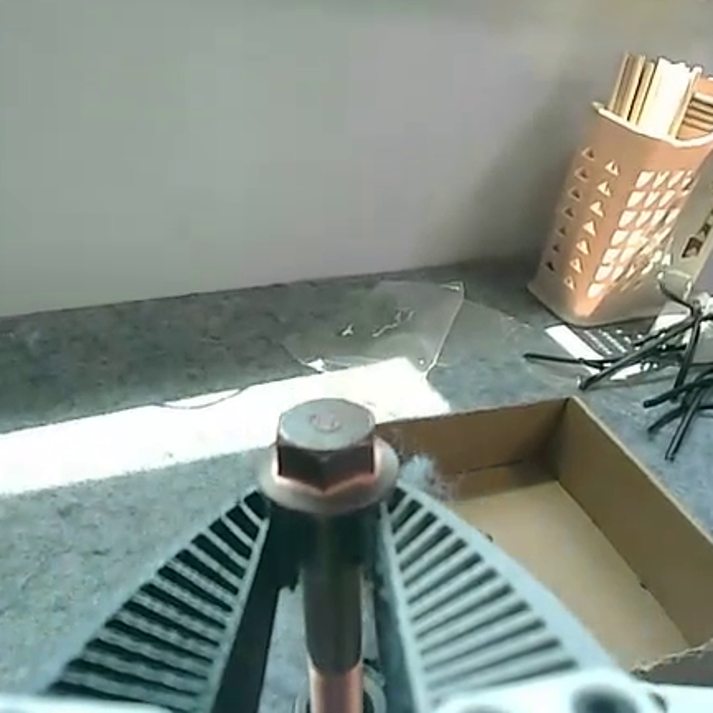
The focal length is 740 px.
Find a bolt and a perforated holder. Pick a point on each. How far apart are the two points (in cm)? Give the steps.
Bolt: pixel (324, 444), depth ≈ 11.4 cm
Perforated holder: pixel (632, 180), depth ≈ 53.3 cm
Offset in the image plane ≈ 25.3 cm
Depth offset = 53.3 - 11.4 = 41.9 cm
Distance = √(offset in the image plane² + depth offset²) = √(25.3² + 41.9²) = 48.9 cm
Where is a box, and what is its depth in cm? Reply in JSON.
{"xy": [537, 474], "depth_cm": 44.4}
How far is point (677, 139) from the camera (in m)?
0.568
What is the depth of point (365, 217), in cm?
57.6
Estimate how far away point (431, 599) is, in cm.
9.4
